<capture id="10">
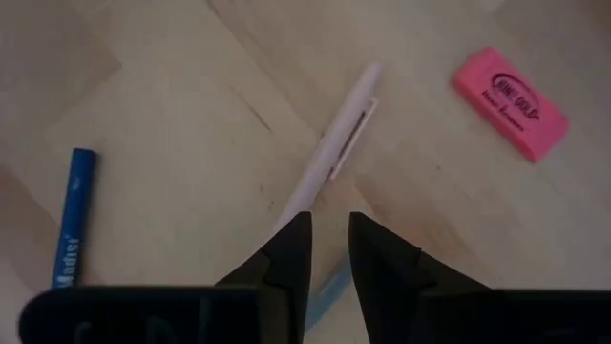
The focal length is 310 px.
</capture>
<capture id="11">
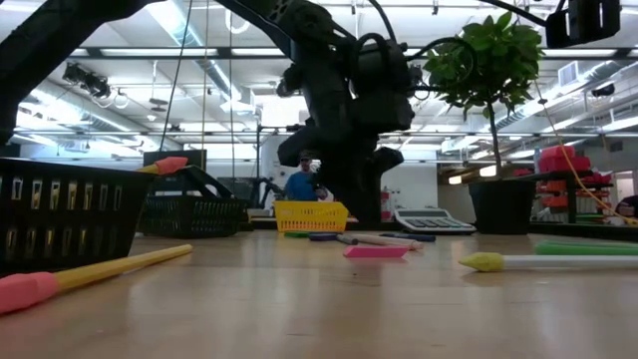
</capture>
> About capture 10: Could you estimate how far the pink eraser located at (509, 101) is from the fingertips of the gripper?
9.0 centimetres.
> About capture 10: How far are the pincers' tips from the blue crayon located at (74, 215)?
10.9 centimetres.
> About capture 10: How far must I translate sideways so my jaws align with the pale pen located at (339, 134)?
Right 0.3 centimetres.
